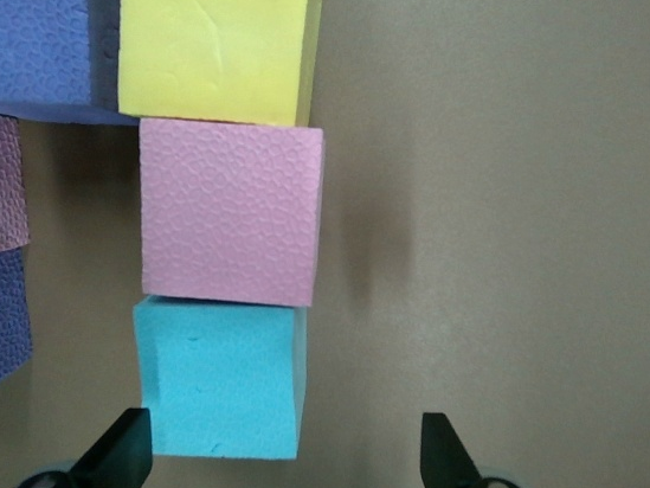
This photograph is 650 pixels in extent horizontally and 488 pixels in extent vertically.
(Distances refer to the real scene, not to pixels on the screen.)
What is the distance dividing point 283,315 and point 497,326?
11.6 cm

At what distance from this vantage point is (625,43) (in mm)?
197

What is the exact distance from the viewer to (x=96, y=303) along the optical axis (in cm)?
22.1

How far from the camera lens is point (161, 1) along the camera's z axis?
0.472 feet

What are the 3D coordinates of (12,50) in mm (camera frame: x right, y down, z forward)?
(-101, -63, 148)

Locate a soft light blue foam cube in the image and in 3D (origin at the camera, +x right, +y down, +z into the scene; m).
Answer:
(220, 379), at (-0.037, 0.048, 0.160)

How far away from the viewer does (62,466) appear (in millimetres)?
225

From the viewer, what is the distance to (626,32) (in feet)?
0.65

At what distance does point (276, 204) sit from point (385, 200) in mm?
74

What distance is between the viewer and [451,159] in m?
0.21

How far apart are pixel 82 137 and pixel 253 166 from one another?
110 mm

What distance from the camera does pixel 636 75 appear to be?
19.9 centimetres

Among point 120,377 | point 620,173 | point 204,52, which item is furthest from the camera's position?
point 120,377

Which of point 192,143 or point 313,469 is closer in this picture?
point 192,143

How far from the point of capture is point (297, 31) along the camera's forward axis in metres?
0.14

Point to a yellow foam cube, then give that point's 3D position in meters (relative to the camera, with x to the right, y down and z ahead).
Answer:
[216,44], at (-0.034, -0.063, 0.146)

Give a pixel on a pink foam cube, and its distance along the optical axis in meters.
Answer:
(231, 213), 0.151 meters

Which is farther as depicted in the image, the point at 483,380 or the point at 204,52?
the point at 483,380

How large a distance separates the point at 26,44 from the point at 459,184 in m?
0.17

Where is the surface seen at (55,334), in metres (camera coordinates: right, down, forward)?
(-0.135, 0.045, 0.224)
